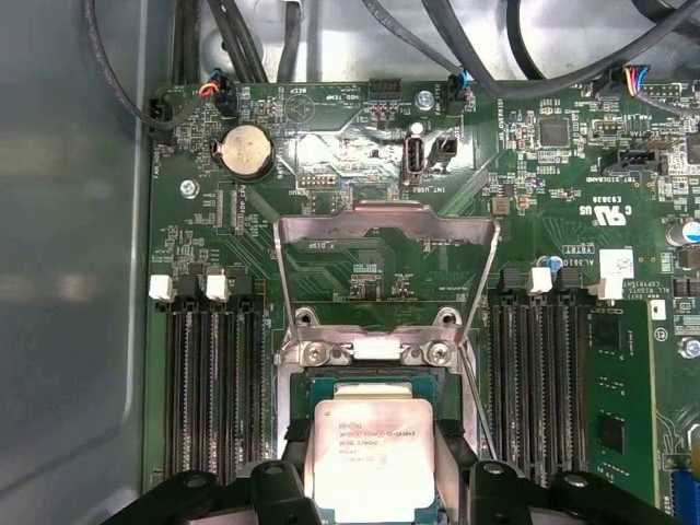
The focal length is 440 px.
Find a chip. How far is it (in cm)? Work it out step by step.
Location: (552, 128)
Edges: (539, 132), (568, 132)
Size in the image = 568 - 539 = 29 px
Real size ≈ 1.1 cm
Distance = focal length × real size / size in the image = 440 × 1.1 / 29 = 16.7 cm
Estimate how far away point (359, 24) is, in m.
0.192
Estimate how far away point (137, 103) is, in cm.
16.7
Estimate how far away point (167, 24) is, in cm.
18.9
